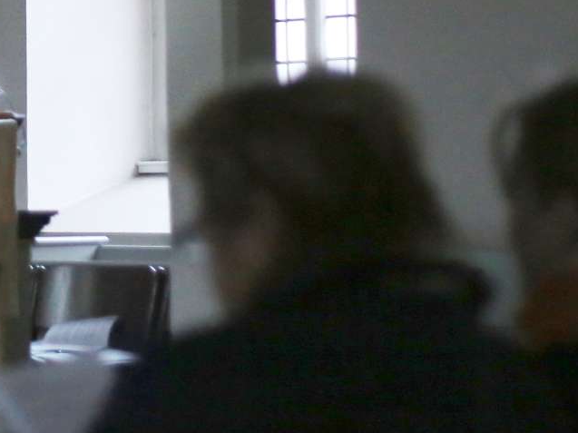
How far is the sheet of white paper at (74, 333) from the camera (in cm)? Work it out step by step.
Edge pixels: (42, 338), (111, 333)
Actual span ~ 23.7 cm
Apparent span = sqrt((111 - 42)**2 + (338 - 333)**2) = 69 px
Focal length ~ 1990 px
Depth = focal length * actual span / apparent span = 1990 * 23.7 / 69 = 683.5 cm
